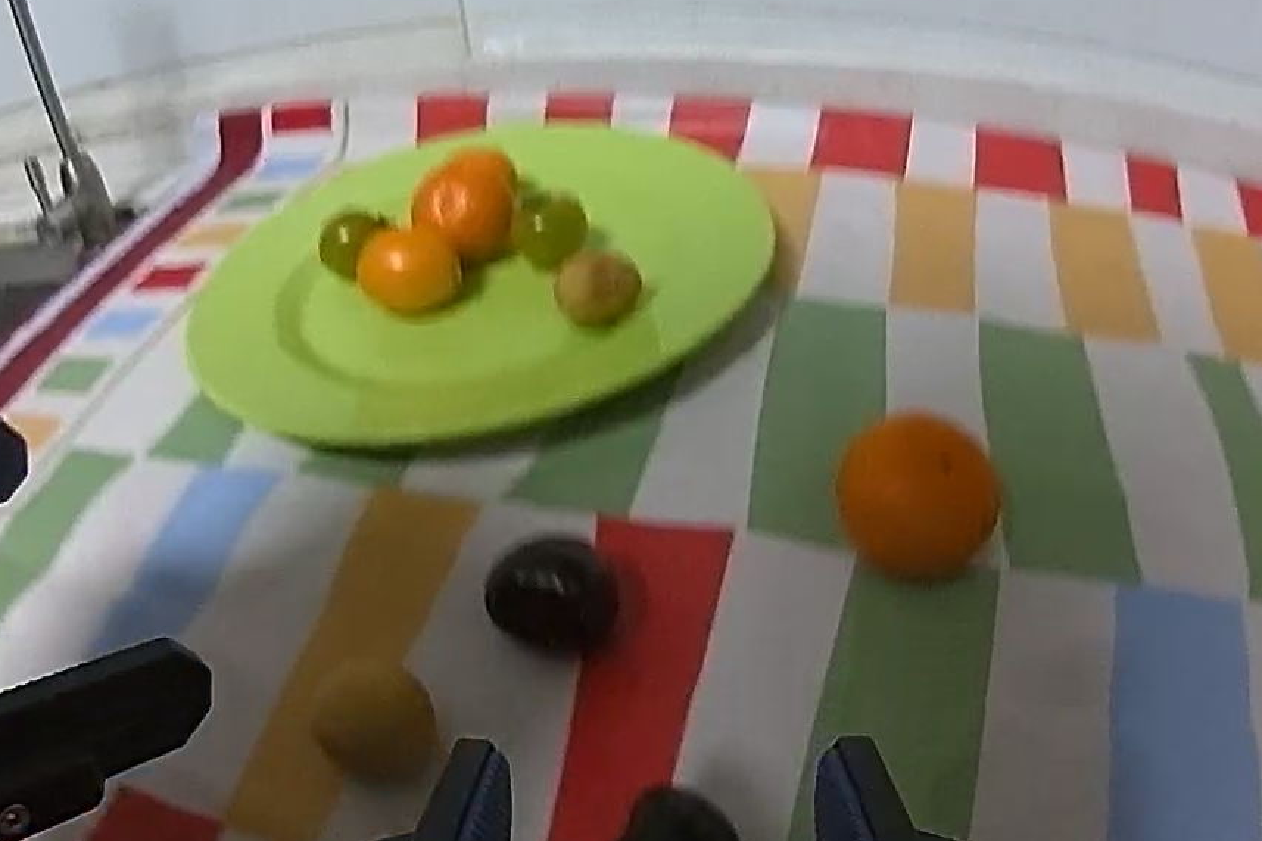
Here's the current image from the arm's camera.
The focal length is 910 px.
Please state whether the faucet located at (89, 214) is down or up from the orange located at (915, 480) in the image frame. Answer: Up.
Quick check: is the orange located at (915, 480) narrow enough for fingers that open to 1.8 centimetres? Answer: No.
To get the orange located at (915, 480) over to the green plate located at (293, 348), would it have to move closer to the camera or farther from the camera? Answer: Farther.
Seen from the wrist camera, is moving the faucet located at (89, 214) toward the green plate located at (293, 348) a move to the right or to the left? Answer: Right.
